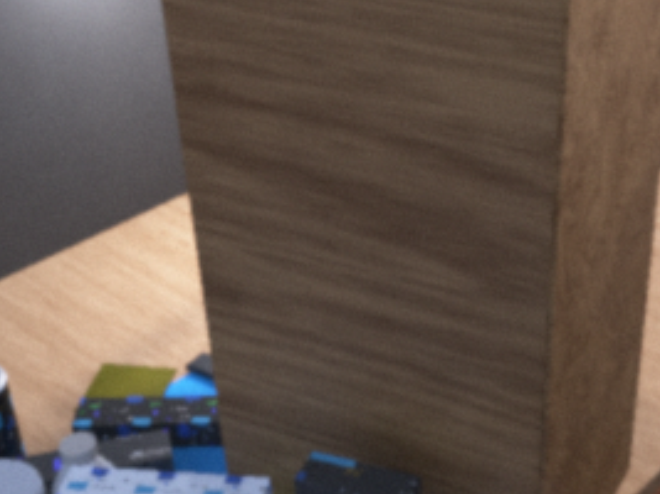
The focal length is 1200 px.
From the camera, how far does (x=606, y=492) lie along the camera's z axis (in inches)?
44.03

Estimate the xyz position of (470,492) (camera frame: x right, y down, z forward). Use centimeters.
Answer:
(11.4, 19.9, 95.9)

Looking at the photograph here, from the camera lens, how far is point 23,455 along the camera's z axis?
1.25 metres

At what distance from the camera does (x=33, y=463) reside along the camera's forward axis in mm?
1200

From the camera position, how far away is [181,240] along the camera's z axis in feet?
5.34

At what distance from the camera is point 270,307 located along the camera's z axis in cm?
97.7

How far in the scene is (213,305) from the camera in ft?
3.32

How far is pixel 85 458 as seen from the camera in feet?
3.40

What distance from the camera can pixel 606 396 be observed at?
102.8 cm

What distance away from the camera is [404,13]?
2.552ft

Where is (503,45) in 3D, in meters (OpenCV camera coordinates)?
(0.109, -0.127, 0.750)
